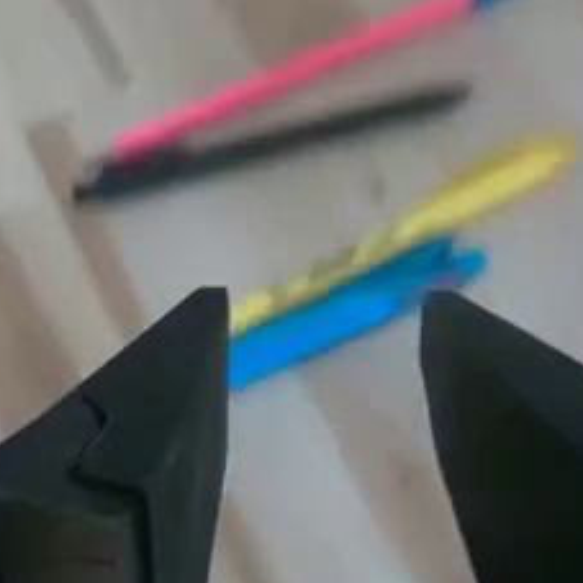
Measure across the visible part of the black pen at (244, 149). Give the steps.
Real size ≈ 14.2 cm
Edges: (75, 187), (466, 100)
Size in the image = √((466 − 75)² + (187 − 100)²) = 401 px
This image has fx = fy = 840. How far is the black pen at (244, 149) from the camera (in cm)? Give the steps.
Depth = focal length × real size / size in the image = 840 × 14.2 / 401 = 29.7 cm
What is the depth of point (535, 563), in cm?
7.4
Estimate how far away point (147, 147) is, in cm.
29.0
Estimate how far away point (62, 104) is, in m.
0.296
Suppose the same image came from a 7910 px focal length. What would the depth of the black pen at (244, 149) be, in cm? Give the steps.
Depth = focal length × real size / size in the image = 7910 × 14.2 / 401 = 280.1 cm
